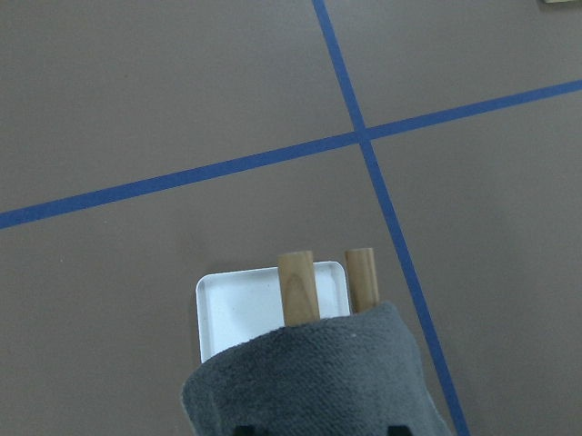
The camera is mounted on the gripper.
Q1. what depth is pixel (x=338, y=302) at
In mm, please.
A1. 308

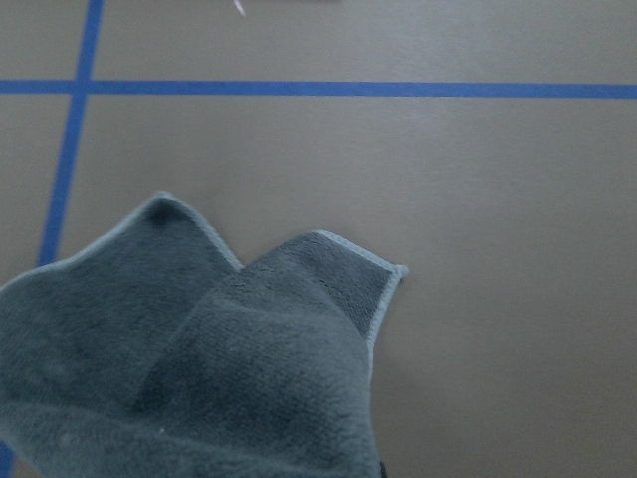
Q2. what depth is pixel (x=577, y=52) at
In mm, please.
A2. 294

